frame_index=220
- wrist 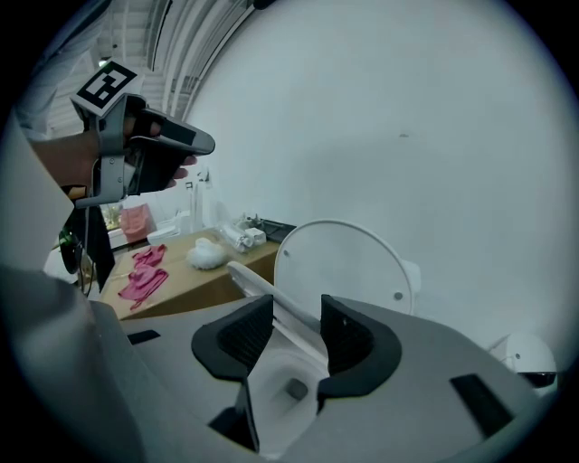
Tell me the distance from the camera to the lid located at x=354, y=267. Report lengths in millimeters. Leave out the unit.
238
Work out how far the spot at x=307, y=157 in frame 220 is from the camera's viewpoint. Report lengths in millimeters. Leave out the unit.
490
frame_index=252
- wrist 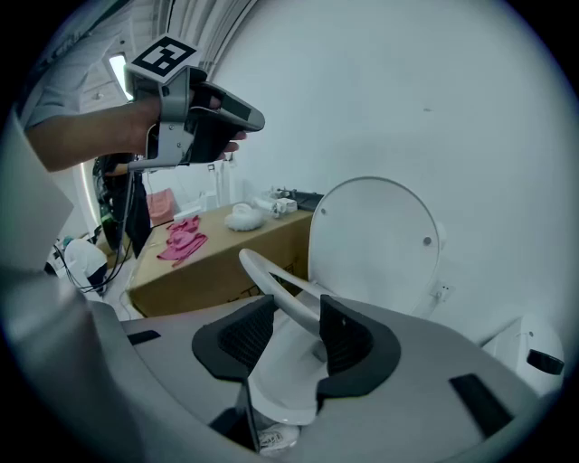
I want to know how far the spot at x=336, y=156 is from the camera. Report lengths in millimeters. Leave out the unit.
517
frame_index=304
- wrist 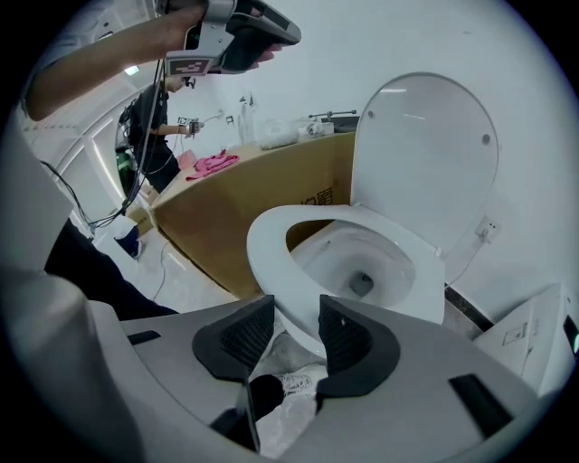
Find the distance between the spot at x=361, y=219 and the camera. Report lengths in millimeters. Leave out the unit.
365
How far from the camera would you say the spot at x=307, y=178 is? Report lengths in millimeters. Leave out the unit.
424
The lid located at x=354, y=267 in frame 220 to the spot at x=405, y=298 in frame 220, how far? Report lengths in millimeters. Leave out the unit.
106
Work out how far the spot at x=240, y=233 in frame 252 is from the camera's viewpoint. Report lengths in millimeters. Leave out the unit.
460
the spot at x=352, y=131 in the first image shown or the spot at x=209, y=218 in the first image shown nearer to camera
spot at x=352, y=131 in the first image shown
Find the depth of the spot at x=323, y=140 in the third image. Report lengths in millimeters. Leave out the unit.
385
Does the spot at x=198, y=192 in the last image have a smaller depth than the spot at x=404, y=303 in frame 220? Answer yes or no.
No
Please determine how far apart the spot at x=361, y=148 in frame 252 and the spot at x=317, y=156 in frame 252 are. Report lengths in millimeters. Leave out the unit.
217
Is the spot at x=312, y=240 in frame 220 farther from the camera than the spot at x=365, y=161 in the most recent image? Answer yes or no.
No
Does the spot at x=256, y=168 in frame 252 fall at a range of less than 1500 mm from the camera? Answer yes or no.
Yes
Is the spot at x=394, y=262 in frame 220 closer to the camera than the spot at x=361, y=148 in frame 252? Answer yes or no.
Yes
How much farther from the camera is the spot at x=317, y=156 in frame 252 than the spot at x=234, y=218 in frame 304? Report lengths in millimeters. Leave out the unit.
228
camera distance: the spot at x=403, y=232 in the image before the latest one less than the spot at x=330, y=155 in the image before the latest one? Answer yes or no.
Yes
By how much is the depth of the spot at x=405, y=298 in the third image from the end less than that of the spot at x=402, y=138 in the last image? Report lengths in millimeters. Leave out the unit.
61
